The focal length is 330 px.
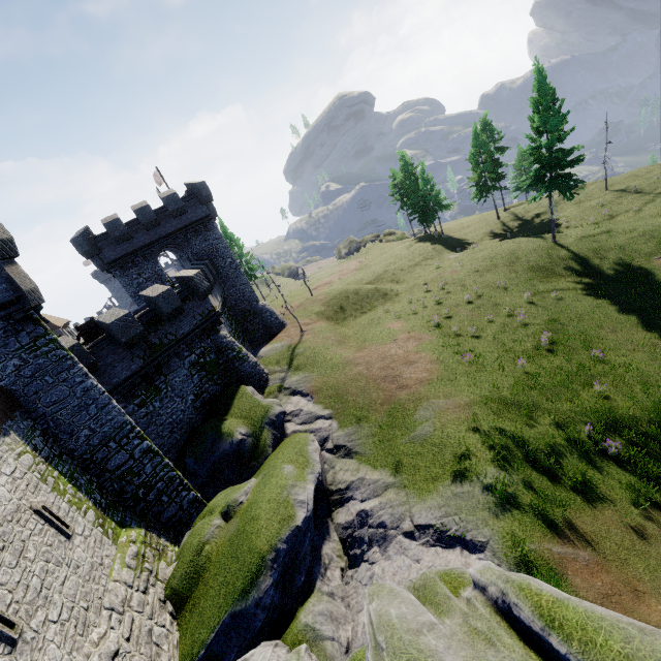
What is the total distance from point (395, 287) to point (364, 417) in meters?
21.3

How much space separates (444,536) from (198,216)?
99.1ft

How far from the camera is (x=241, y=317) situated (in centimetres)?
3384

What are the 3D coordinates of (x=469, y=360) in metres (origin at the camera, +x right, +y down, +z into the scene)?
(8.34, 1.83, 19.84)

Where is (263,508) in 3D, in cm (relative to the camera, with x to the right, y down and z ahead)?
(-265, 709, 1315)

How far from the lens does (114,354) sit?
18812 mm

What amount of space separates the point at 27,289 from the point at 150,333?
843cm

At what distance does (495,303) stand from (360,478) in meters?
18.4

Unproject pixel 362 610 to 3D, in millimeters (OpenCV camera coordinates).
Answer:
(1086, 9671, 11398)

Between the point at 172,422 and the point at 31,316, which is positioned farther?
the point at 172,422

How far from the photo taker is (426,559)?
11.0 m

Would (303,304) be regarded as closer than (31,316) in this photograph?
No

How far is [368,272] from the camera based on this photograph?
148 ft

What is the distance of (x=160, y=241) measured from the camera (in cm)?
2920

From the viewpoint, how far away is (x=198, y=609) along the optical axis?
37.5 ft

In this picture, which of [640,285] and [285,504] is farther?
[640,285]

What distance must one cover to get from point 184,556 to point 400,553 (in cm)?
844

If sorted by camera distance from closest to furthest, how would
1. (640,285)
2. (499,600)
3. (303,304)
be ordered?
(499,600)
(640,285)
(303,304)

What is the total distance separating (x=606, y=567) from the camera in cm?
978

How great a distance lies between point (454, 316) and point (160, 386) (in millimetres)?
22003

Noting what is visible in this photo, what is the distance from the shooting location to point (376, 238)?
71.6m

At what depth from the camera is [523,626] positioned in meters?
4.31

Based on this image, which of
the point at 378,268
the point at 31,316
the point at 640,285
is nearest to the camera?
the point at 31,316
